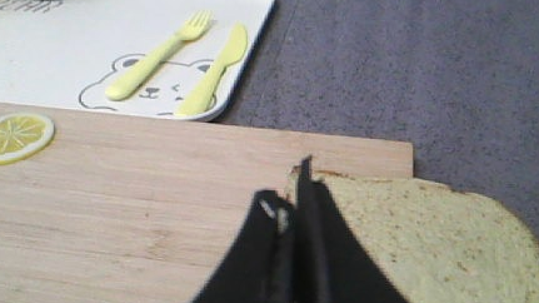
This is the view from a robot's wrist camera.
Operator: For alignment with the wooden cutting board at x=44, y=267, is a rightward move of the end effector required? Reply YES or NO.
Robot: NO
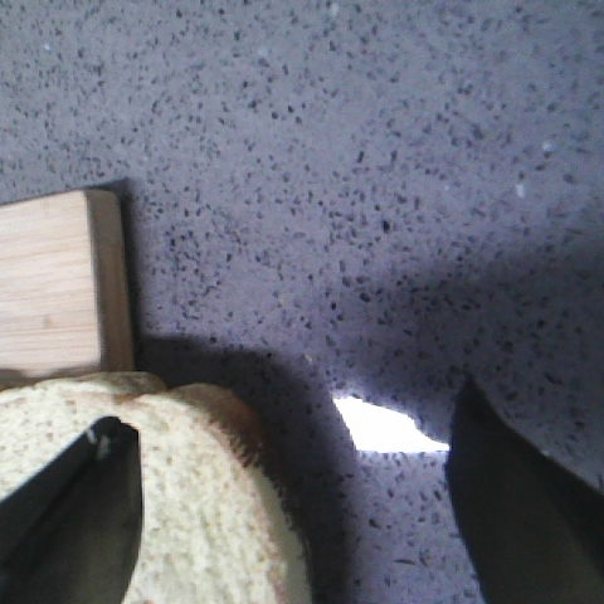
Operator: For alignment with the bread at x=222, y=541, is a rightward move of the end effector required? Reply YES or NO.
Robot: NO
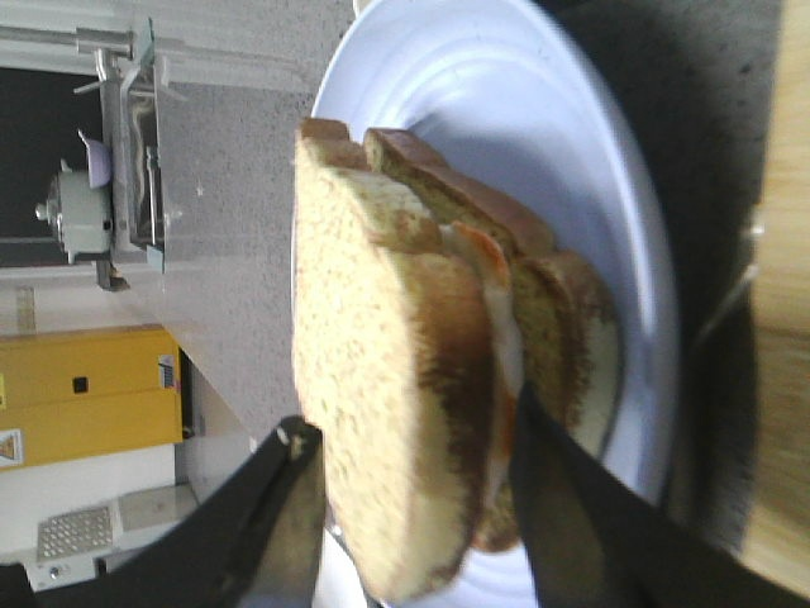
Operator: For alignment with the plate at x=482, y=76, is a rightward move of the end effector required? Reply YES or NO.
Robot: YES
